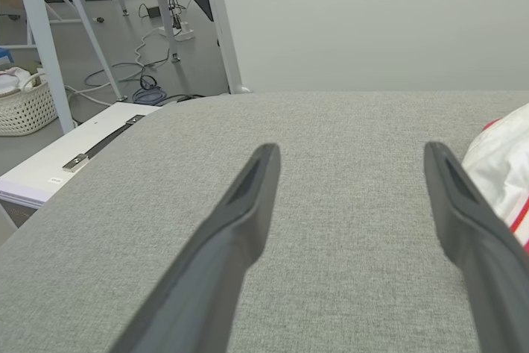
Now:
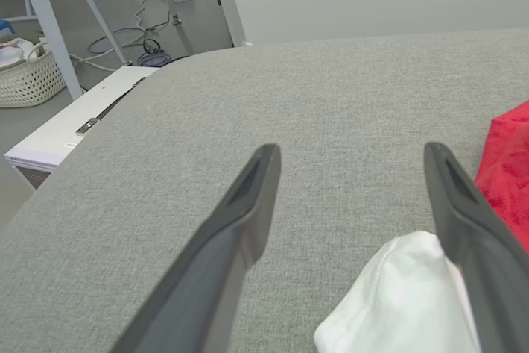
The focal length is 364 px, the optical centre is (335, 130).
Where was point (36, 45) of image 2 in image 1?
[33, 76]
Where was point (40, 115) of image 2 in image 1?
[29, 146]
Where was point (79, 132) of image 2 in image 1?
[66, 167]
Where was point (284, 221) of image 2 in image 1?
[265, 283]
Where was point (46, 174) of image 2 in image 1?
[29, 208]
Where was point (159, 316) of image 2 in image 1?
on the gripper
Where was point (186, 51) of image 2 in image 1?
[182, 89]
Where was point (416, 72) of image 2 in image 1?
[404, 132]
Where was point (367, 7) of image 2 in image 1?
[361, 61]
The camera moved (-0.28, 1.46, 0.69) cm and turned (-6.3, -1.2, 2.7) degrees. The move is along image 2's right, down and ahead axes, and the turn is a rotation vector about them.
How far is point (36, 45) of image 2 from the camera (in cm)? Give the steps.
In image 1: (33, 76)
Lens distortion: too large to triangulate
Estimated depth ≈ 113.4 cm
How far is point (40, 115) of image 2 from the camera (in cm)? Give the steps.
In image 1: (29, 146)
Lens distortion: too large to triangulate
Estimated depth ≈ 110.5 cm
